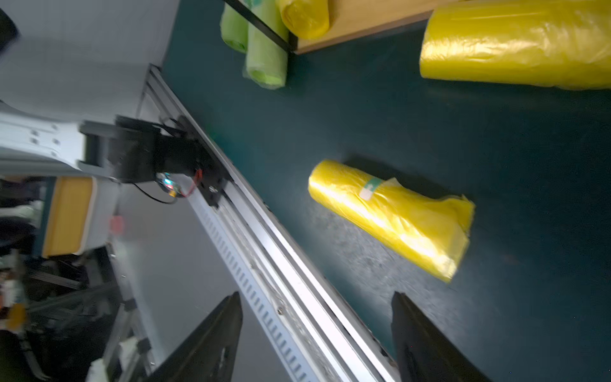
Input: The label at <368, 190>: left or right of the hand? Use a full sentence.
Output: Relative to the end effector, the label at <368, 190> falls on the right.
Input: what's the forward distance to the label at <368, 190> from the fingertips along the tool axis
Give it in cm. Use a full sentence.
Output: Along where the gripper points, the separation between its tips and the label at <368, 190> is 11.1 cm.
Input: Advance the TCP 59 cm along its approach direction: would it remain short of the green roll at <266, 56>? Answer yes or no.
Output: No
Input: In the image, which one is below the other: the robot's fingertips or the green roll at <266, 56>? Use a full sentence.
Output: In the image, the robot's fingertips are below the green roll at <266, 56>.
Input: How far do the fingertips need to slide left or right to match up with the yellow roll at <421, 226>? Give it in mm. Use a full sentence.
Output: Taken left-right from the claw, the yellow roll at <421, 226> is located 84 mm right.
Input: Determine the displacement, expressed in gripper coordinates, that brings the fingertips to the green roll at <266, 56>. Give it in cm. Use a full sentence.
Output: Using the gripper's own axes, the move from the fingertips to the green roll at <266, 56> is 6.0 cm left, 10.6 cm up and 25.4 cm forward.
